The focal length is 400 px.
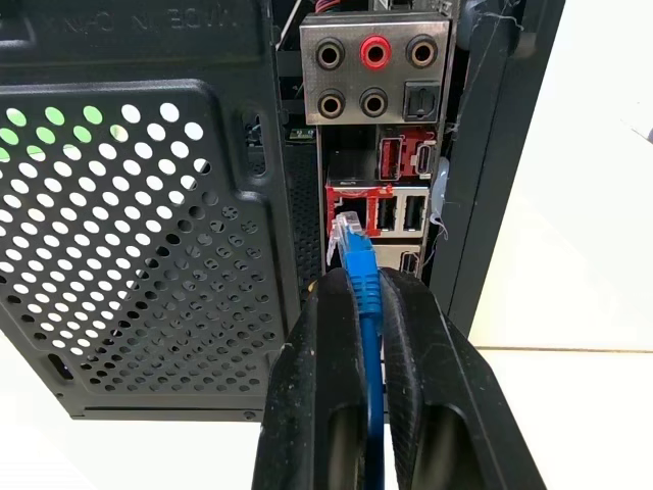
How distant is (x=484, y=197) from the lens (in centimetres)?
12.5

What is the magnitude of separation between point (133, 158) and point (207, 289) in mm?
54

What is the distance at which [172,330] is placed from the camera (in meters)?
0.164

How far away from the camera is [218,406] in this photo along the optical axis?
0.199m

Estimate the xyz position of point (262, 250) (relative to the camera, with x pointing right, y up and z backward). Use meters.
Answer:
(-0.020, -0.002, -0.138)

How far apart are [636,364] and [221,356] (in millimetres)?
228

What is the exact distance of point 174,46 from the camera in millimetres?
100

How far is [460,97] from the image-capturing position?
0.108 metres

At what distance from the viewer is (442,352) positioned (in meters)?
0.065

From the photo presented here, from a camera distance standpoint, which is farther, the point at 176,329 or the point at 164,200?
the point at 176,329

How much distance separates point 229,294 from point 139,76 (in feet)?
0.260

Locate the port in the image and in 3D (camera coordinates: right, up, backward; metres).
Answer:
[357, 205], at (0.012, 0.013, -0.133)

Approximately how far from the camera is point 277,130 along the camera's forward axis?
11.3cm

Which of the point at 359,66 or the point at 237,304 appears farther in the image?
the point at 237,304

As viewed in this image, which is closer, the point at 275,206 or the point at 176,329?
the point at 275,206

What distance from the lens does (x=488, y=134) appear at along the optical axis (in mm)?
112

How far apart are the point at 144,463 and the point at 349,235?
0.535 ft

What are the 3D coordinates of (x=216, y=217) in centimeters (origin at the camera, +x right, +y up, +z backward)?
(-3.4, 0.9, -13.0)

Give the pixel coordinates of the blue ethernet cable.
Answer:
(362, 297)
